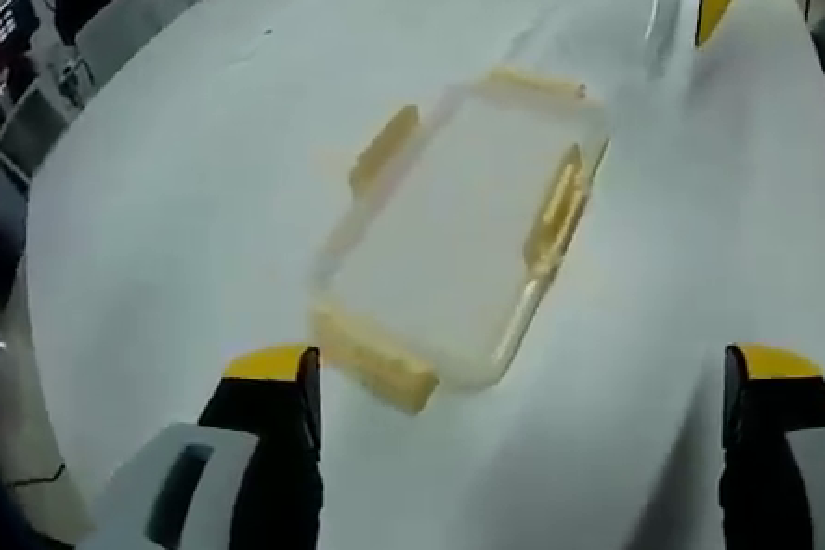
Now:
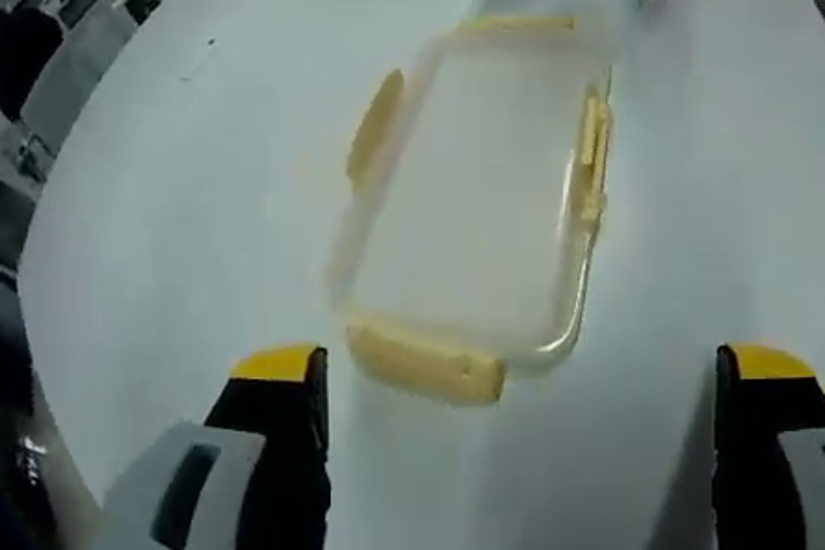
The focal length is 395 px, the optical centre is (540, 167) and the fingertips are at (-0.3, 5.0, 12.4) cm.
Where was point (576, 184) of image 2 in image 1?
[534, 239]
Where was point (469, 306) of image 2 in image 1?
[422, 320]
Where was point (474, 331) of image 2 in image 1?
[423, 344]
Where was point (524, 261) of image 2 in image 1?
[479, 293]
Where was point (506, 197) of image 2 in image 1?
[478, 235]
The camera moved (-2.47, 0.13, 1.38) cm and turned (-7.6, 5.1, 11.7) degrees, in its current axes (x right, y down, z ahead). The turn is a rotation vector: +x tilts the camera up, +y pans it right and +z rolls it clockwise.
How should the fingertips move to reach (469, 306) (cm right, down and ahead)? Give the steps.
In image 1: (422, 320)
Lens distortion: noticeable, but triangulation still works here
Corrected for the turn = (422, 320) rotated by (7.6, -5.1, -11.7) degrees = (417, 289)
Shift in x = 417 - 469 = -52 px
Pixels from centre = 417 - 540 = -123 px
Depth = (focal length × move right - pixels from centre × move ahead) / shift = (395 × (-2.47) - (-123) × 1.38) / (-52) = (-975.65 - (-169.74)) / (-52) = -805.91 / (-52) = 15.5 cm
Right of the camera ≈ -2.9 cm
Down from the camera ≈ 5.8 cm
From the fingertips = (right, down, depth) - fingertips = (-2.9, 5.8, 15.5) - (-0.3, 5.0, 12.4) = (-2.6, 0.8, 3.1) cm
Between the fingers? no
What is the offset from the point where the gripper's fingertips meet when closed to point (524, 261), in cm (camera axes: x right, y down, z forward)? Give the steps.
In image 1: (479, 293)
Lens distortion: small
Corrected for the turn = (479, 293) rotated by (7.6, -5.1, -11.7) degrees = (467, 252)
Shift in x = 467 - 524 = -57 px
Pixels from centre = 467 - 540 = -73 px
Depth = (focal length × move right - pixels from centre × move ahead) / shift = (395 × (-2.47) - (-73) × 1.38) / (-57) = (-975.65 - (-100.74)) / (-57) = -874.91 / (-57) = 15.3 cm
Right of the camera = (x - centre x) × depth / focal length = (524 - 540) × 15.3 / 395 = -0.6 cm
Down from the camera = (y - centre y) × depth / focal length = (261 - 167) × 15.3 / 395 = 3.6 cm
From the fingertips = (right, down, depth) - fingertips = (-0.6, 3.6, 15.3) - (-0.3, 5.0, 12.4) = (-0.3, -1.4, 2.9) cm
Between the fingers? no
